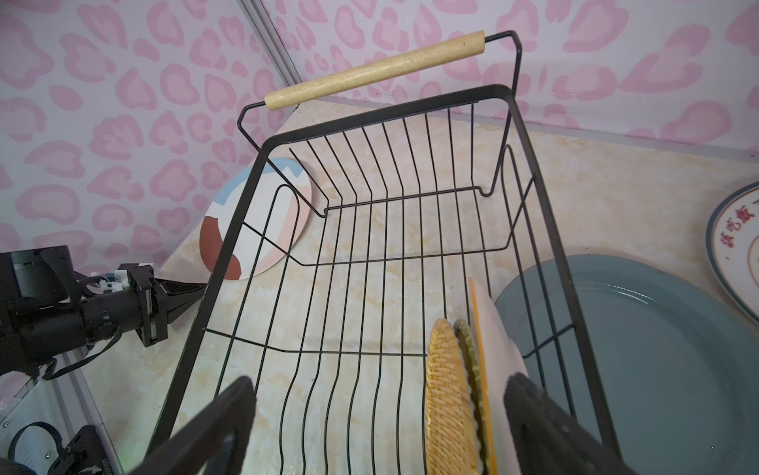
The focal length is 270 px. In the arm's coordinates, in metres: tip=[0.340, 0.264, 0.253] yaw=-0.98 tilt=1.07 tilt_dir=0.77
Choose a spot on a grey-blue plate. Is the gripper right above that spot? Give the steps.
Grey-blue plate: at (676, 350)
Spot straight below the gripper: (443, 411)
Error right in the image ≈ 0.223 m
Error up in the image ≈ 0.043 m
Image right, in the arm's axes = (cos(yaw), sin(yaw)) = (cos(-0.98), sin(-0.98)) = (0.557, -0.830)
Image up, in the arm's axes = (-sin(yaw), cos(yaw)) = (0.830, 0.557)
Move = error right · image right + error up · image up = 0.223 · (0.557, -0.830) + 0.043 · (0.830, 0.557) = (0.160, -0.161) m
Goal = tip + move = (0.340, 0.264) + (0.160, -0.161) = (0.500, 0.103) m
Length of the move = √(0.160² + (-0.161)²) = 0.227 m
Lined up (within 0.02 m)? 0.227 ≥ 0.02, so no
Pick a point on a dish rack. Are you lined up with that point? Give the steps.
Dish rack: at (425, 200)
Spot straight below the gripper: (443, 411)
Error right in the image ≈ 0.009 m (measured in the arm's xy plane; from this camera angle, the point appears left of the landing spot)
Error up in the image ≈ 0.272 m
Image right, in the arm's axes = (cos(yaw), sin(yaw)) = (cos(-0.98), sin(-0.98)) = (0.557, -0.830)
Image up, in the arm's axes = (-sin(yaw), cos(yaw)) = (0.830, 0.557)
Move = error right · image right + error up · image up = 0.009 · (0.557, -0.830) + 0.272 · (0.830, 0.557) = (0.231, 0.144) m
Goal = tip + move = (0.340, 0.264) + (0.231, 0.144) = (0.571, 0.408) m
Length of the move = √(0.231² + 0.144²) = 0.272 m
Lined up (within 0.02 m)? 0.272 ≥ 0.02, so no
